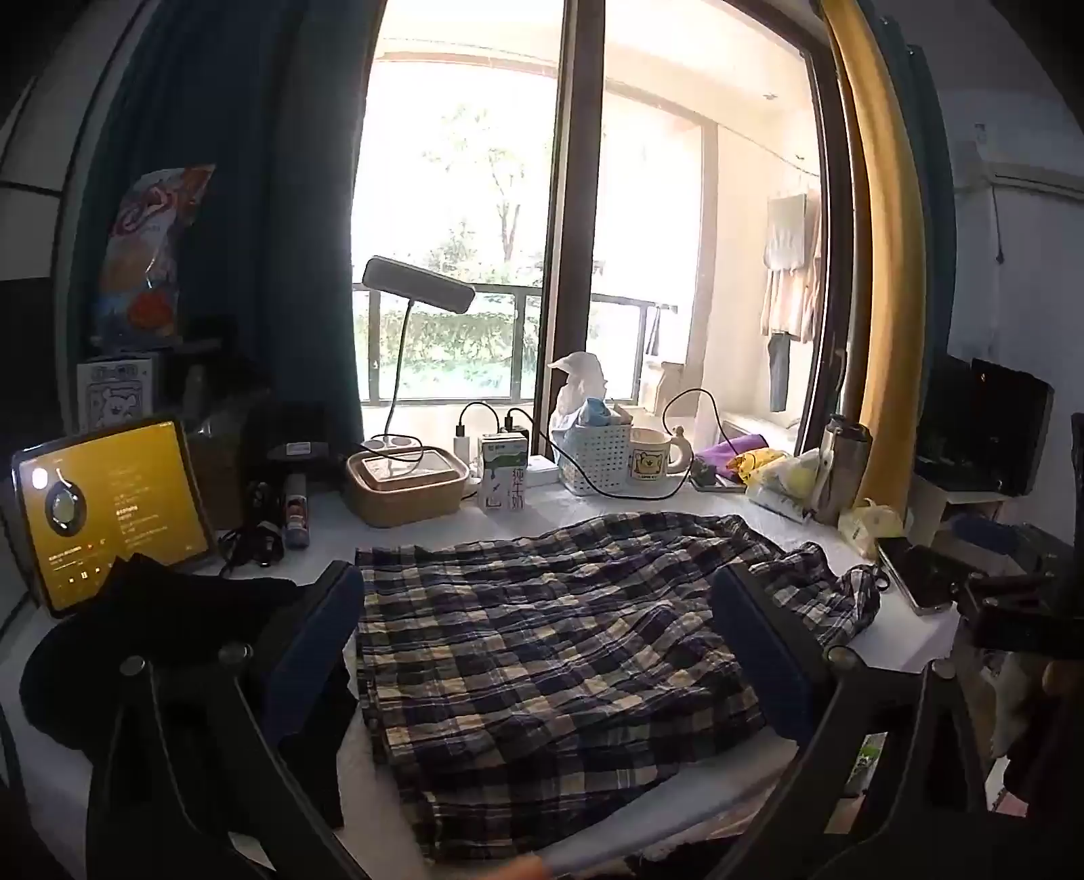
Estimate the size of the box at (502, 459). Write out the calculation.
Actual size ≈ 11.2 cm
Edges: (501, 509), (504, 432)
Size in the image = √((504 - 501)² + (509 - 432)²) = 77 px
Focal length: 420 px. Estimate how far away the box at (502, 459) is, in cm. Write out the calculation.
Distance from the camera = focal length · actual size / size in the image = 420 · 11.2 / 77 = 61.1 cm
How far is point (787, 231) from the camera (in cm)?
149.5
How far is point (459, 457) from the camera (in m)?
0.645
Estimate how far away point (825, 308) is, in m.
0.928
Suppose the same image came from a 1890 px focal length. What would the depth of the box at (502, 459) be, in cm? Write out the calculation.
Distance from the camera = focal length · actual size / size in the image = 1890 · 11.2 / 77 = 274.9 cm
